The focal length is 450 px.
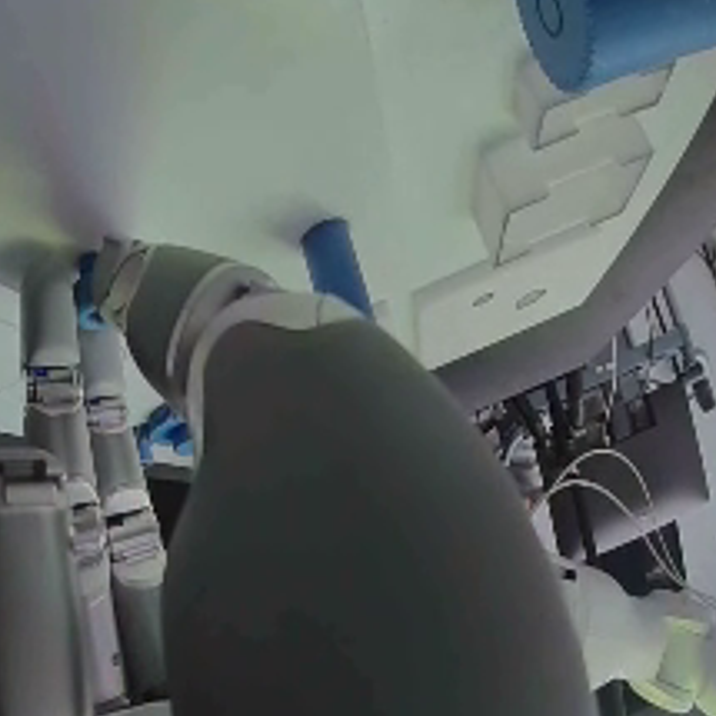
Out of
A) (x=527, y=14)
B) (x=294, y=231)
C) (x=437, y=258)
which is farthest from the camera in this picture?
(x=437, y=258)

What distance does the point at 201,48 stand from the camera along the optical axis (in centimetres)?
8.8

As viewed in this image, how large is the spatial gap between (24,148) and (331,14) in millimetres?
75

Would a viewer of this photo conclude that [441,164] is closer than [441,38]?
No

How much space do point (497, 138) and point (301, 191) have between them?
73mm

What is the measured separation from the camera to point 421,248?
0.20 meters

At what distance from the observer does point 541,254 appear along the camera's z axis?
24.1 centimetres

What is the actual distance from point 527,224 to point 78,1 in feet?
0.53

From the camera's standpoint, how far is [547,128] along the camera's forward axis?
141 mm

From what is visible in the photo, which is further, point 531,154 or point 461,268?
point 461,268

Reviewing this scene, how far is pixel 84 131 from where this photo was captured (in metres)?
0.09

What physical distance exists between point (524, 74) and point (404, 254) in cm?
8.4

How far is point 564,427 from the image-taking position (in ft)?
2.89

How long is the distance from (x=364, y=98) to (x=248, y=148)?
34 mm

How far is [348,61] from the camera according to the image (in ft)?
0.35

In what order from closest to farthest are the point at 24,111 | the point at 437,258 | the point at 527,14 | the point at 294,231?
the point at 24,111 → the point at 527,14 → the point at 294,231 → the point at 437,258

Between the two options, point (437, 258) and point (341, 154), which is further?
point (437, 258)

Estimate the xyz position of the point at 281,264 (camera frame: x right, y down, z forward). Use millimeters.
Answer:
(-28, -29, 170)

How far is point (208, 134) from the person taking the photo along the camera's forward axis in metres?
0.11

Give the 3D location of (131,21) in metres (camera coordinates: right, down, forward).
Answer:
(-0.040, -0.056, 0.074)

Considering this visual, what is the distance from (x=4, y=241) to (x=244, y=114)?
7.2 centimetres

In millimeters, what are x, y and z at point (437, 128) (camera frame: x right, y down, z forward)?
(28, -58, 142)

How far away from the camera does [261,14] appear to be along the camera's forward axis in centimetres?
8.8
